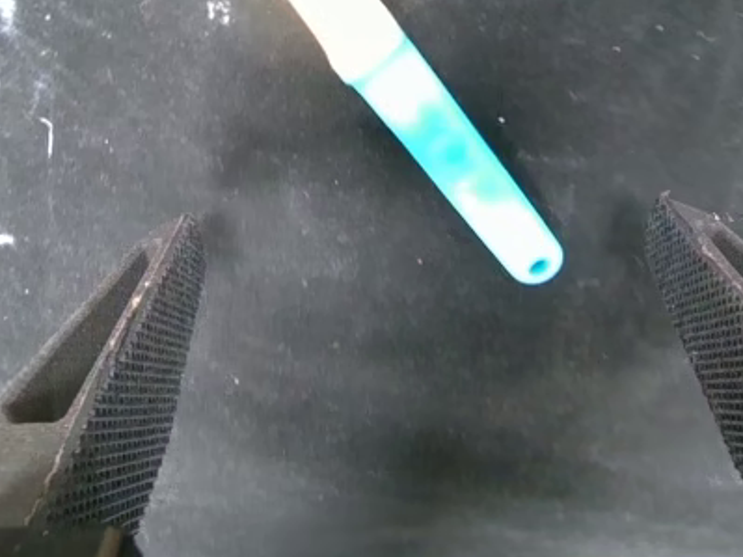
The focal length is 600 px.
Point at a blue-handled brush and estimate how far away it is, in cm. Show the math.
Pixel: (377, 60)
Edges: (375, 107), (429, 65)
Size in pixels = √((429 − 375)² + (107 − 65)²) = 68 px
True size ≈ 1.4 cm
Distance from the camera = focal length × true size / size in pixels = 600 × 1.4 / 68 = 12.4 cm
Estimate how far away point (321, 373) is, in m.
0.16
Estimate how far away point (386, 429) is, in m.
0.17
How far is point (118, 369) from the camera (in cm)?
8.4
